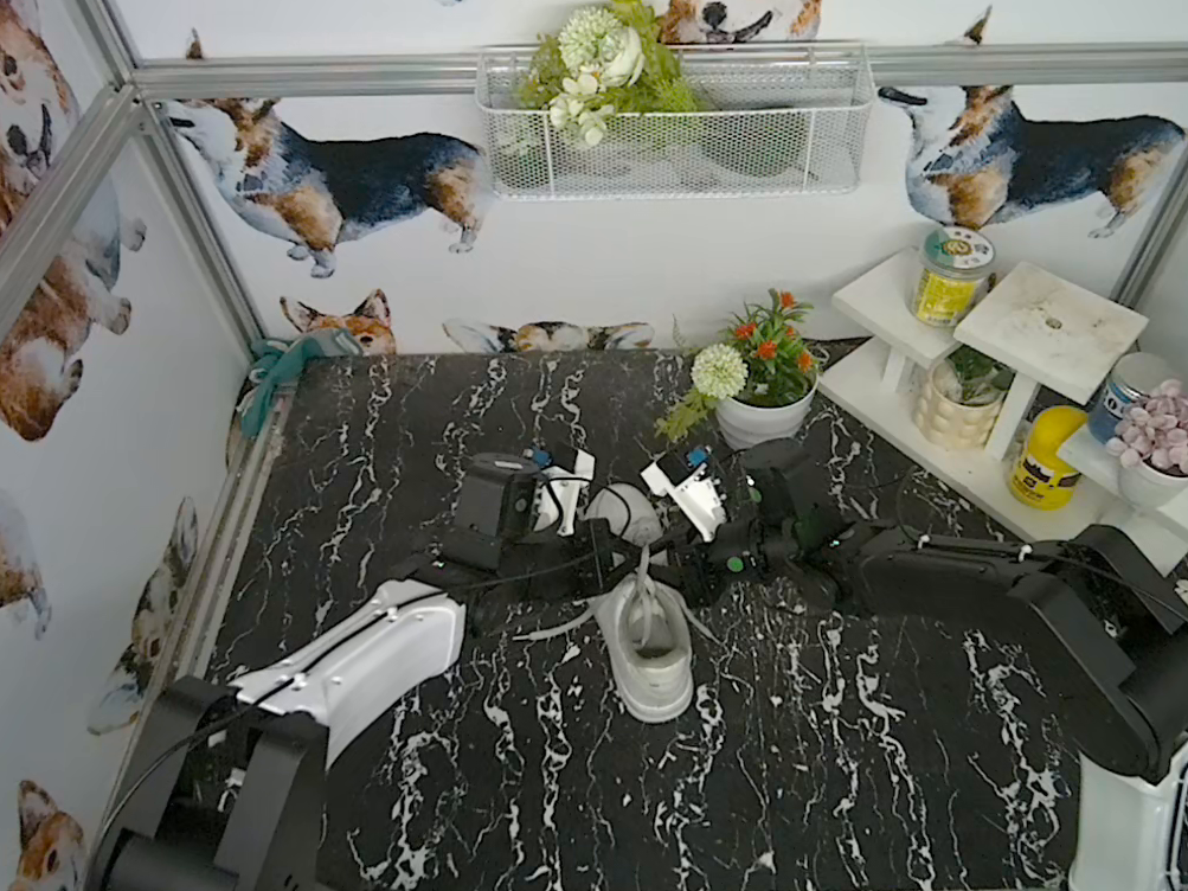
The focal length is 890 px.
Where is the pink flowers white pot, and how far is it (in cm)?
(1169, 440), 80.3 cm
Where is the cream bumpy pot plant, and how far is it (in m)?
(956, 409), 1.064 m
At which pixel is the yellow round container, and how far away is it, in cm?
(1044, 480), 100.5 cm
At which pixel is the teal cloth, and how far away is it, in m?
(277, 363), 1.203 m
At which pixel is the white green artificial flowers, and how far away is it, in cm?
(602, 66), 80.1 cm
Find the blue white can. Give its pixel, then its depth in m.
(1132, 378), 0.872 m
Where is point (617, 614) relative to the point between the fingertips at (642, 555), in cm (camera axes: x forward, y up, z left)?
1.1, -6.1, 2.5
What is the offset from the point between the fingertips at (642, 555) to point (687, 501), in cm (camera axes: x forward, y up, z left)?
-4.0, 5.6, -4.3
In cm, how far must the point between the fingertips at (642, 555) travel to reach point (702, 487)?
9.6
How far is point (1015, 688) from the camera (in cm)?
92.7
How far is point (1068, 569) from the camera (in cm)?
57.0
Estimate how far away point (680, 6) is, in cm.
91.5
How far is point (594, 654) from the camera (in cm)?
95.2
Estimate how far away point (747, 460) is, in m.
0.791
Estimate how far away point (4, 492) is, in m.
0.753
